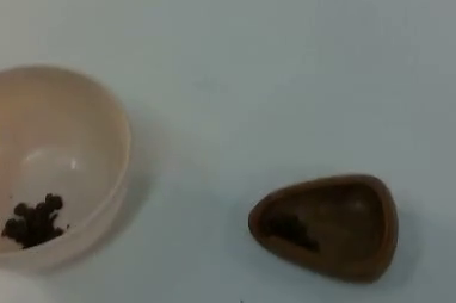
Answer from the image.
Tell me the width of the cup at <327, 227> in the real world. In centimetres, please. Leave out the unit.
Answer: 6.5
